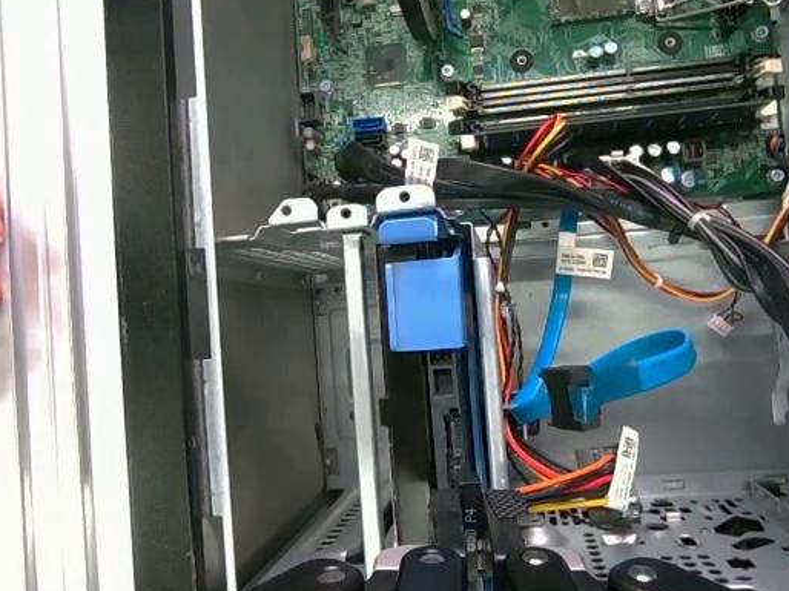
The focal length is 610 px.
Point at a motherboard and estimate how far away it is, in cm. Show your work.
Pixel: (456, 28)
Edges: (300, 53), (775, 53)
Span in pixels = 775 - 300 = 475 px
Real span ~ 24.1 cm
Depth = focal length * real span / span in pixels = 610 * 24.1 / 475 = 30.9 cm
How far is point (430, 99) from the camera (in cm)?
32.0
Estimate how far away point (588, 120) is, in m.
0.29
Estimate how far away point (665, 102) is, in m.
0.30
